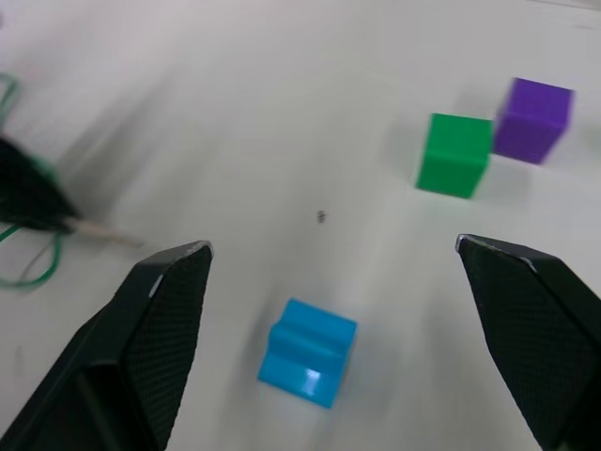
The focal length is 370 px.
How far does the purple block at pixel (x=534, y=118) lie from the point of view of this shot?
Somewhere near 7.1 in.
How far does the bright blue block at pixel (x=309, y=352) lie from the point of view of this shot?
Somewhere near 5.7 in.
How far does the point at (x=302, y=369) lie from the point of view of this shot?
Somewhere near 5.8 in.
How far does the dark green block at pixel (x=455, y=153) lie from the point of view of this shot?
Somewhere near 6.8 in.
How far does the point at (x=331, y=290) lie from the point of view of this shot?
Somewhere near 6.6 in.
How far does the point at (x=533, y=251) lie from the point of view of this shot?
Somewhere near 3.1 in.
